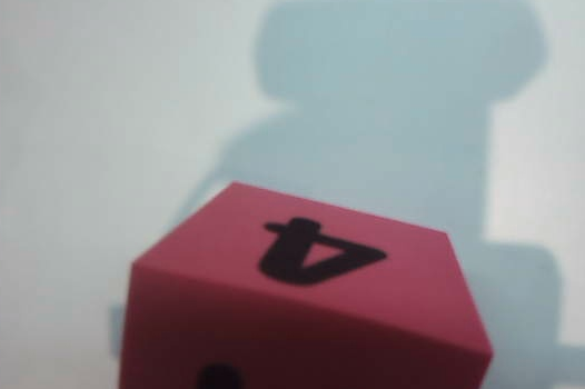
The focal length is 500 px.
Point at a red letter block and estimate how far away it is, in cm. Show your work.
Pixel: (306, 351)
Opposite edges: (125, 337), (486, 337)
Apparent span = 486 - 125 = 361 px
True span ≈ 4.9 cm
Depth = focal length × true span / apparent span = 500 × 4.9 / 361 = 6.8 cm
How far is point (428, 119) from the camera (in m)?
0.148
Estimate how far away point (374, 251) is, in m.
0.096
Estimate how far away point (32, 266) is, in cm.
18.0
